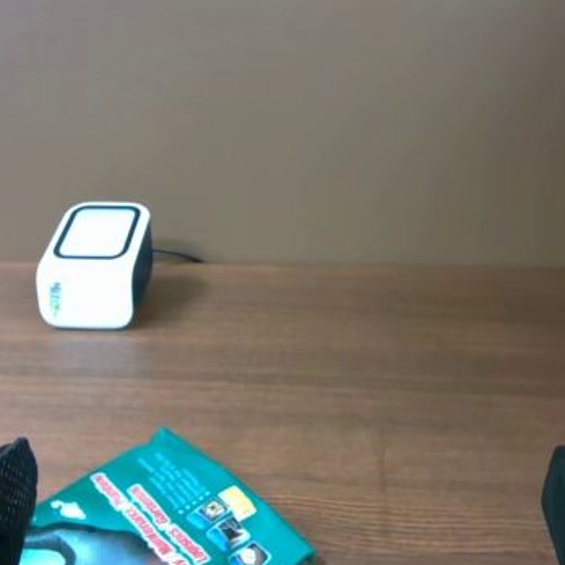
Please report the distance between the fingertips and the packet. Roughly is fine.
0.22 m.
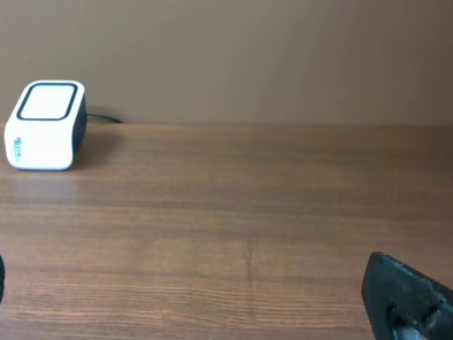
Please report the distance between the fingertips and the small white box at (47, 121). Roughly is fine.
0.44 m.
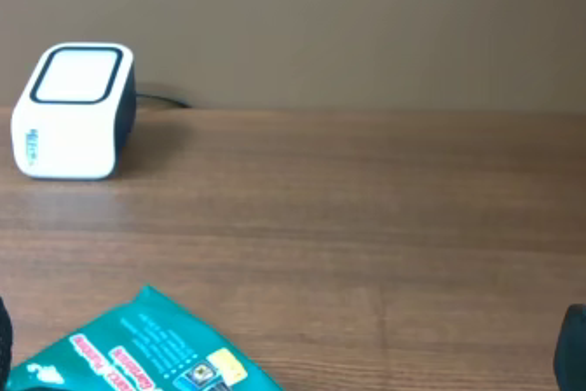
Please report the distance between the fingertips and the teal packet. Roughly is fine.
0.22 m.
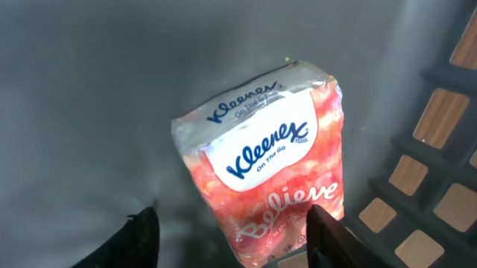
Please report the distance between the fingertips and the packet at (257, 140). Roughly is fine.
0.04 m.
